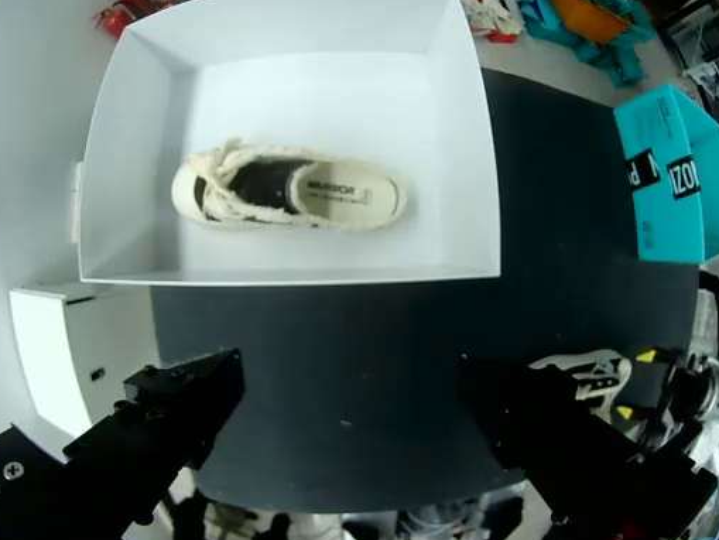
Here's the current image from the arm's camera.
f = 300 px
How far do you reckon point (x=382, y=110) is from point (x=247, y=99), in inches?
about 6.9 inches

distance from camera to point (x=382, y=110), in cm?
about 33.3 centimetres

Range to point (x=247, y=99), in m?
about 0.323 metres

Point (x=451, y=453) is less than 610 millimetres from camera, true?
yep

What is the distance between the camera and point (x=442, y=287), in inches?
about 13.9 inches

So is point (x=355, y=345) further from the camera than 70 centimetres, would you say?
nope

